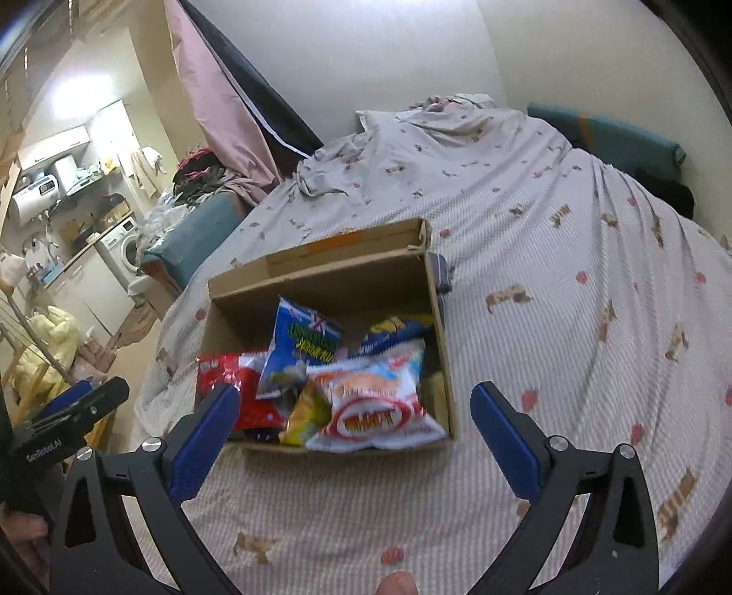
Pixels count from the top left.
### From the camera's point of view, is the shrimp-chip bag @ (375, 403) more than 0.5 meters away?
No.

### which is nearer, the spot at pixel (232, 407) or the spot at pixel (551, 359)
spot at pixel (232, 407)

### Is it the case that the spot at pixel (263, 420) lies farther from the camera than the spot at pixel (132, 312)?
No.

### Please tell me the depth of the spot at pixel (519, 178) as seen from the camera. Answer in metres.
0.59

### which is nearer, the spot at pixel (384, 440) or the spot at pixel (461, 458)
spot at pixel (384, 440)

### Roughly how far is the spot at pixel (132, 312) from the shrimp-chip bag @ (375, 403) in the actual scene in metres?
2.93

